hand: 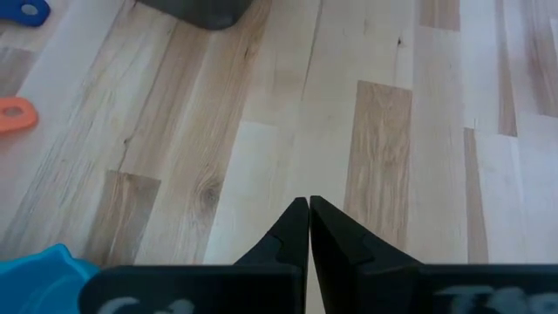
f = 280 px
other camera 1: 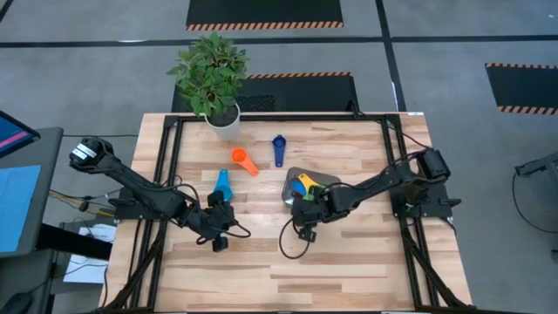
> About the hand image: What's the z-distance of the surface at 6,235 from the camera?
18.4cm
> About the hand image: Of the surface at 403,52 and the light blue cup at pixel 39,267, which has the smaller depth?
The light blue cup at pixel 39,267
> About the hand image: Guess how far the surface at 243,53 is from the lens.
24.0cm
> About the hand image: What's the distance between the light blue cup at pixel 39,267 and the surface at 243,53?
20.0cm
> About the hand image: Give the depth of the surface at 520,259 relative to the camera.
19.4cm
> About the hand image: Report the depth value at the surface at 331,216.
8.5cm
